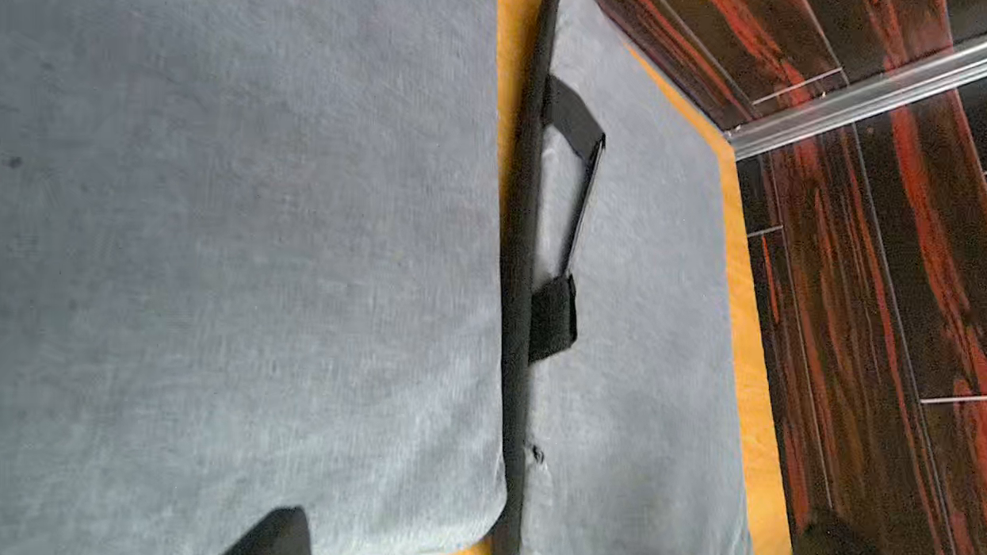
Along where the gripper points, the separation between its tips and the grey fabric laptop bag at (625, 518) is 14 cm.
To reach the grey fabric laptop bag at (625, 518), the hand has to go right.
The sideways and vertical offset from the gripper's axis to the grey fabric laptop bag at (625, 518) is 6 cm right and 20 cm down.
